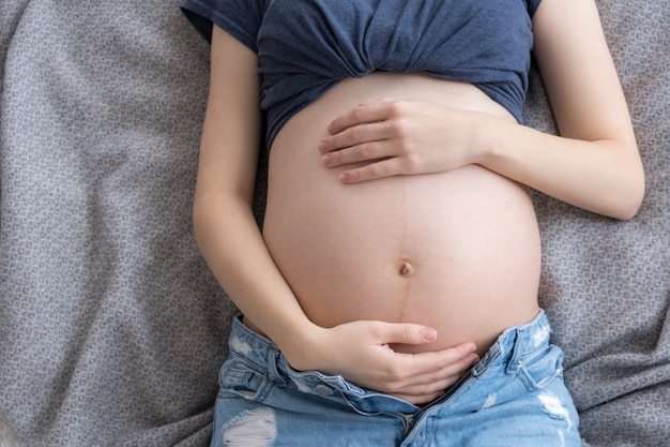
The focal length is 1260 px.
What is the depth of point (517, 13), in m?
1.33
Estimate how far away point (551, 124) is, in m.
1.41
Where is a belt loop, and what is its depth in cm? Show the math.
Location: (516, 352)
Edges: (512, 373), (520, 327)
Size in pixels = √((520 - 512)² + (373 - 327)²) = 47 px
Actual size ≈ 4.7 cm
Depth = focal length × actual size / size in pixels = 1260 × 4.7 / 47 = 126.0 cm
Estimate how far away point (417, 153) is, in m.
1.25
